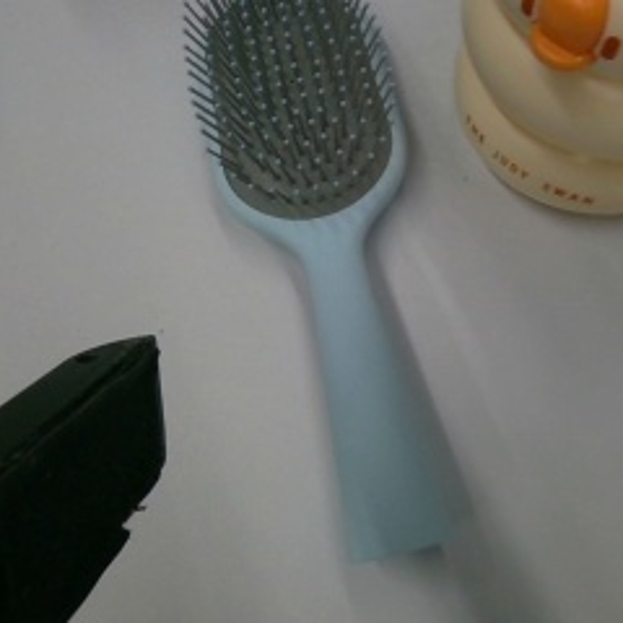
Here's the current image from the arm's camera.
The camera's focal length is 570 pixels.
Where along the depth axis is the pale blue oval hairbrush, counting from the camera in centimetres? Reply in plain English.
The camera sees the pale blue oval hairbrush at a depth of 20 cm.

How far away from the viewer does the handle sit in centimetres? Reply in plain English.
The image puts the handle at a depth of 16 cm.

